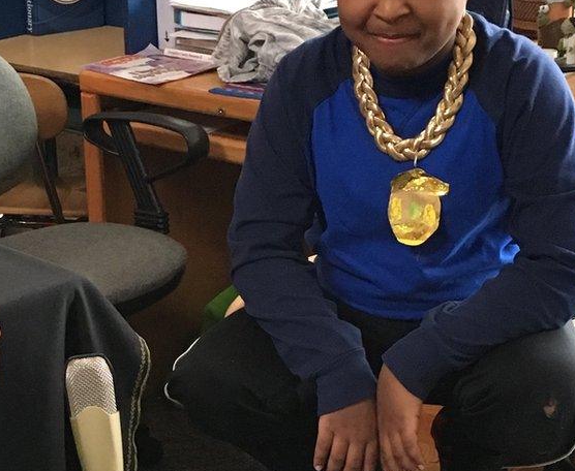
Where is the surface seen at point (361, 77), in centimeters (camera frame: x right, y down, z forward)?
(9, -19, 144)

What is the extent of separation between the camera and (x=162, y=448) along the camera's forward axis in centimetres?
258

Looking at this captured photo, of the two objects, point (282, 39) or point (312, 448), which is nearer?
point (312, 448)

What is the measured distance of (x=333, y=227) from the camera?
1475 millimetres

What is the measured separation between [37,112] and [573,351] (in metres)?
1.77

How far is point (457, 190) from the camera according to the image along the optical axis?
1.40m

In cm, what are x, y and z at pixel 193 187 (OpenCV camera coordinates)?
(-22, -11, 278)

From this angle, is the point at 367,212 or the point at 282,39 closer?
the point at 367,212

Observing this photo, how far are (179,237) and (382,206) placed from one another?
4.76 feet

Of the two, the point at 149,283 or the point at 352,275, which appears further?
the point at 149,283

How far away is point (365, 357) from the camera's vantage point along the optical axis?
4.56 feet

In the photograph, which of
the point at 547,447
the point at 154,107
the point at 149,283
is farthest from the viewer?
the point at 154,107

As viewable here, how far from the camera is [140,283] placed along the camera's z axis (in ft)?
7.26

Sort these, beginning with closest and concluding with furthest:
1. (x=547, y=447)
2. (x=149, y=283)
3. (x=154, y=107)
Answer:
(x=547, y=447)
(x=149, y=283)
(x=154, y=107)

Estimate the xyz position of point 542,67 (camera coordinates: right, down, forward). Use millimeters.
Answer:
(289, -191, 1388)

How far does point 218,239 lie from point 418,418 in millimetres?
1504

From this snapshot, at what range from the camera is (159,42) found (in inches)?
108

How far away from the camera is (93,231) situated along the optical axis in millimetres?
2424

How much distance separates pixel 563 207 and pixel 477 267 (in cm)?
14

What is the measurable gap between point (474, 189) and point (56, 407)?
2.22ft

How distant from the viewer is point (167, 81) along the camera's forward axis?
2.43 metres

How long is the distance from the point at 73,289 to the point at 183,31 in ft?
3.67

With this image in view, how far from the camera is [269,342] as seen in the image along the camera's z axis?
4.77 ft
